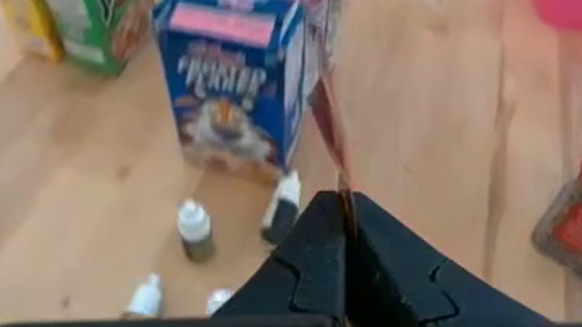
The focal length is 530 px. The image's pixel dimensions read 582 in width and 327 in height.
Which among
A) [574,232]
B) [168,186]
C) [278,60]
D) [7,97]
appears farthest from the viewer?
[7,97]

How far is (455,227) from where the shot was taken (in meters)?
0.333

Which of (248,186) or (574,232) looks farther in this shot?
(248,186)

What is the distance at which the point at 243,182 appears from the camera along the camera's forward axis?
350 mm

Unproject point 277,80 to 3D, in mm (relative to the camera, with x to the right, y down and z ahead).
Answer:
(-7, -43, 268)

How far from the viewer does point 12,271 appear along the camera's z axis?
31.1cm

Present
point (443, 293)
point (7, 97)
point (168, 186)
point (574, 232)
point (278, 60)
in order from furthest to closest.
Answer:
point (7, 97) → point (168, 186) → point (574, 232) → point (278, 60) → point (443, 293)

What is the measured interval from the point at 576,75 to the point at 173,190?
32.7 cm

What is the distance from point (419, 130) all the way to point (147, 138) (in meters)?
0.195

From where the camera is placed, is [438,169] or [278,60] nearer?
[278,60]

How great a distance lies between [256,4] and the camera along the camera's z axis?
0.262 m

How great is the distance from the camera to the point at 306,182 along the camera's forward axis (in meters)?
0.351

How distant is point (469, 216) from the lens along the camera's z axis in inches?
13.30

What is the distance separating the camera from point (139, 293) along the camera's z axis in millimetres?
287

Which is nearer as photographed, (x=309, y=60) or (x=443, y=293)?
(x=443, y=293)

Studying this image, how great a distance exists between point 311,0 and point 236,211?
13.9 cm

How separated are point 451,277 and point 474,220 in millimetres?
282

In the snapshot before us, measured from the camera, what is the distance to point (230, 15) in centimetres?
26.1

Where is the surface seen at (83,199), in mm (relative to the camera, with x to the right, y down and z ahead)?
(-134, 23, 341)

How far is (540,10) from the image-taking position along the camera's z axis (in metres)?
0.456

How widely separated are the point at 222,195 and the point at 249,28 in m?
0.126

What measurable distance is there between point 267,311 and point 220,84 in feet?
0.772

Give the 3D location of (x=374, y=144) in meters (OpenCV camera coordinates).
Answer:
(0.059, -0.014, 0.371)
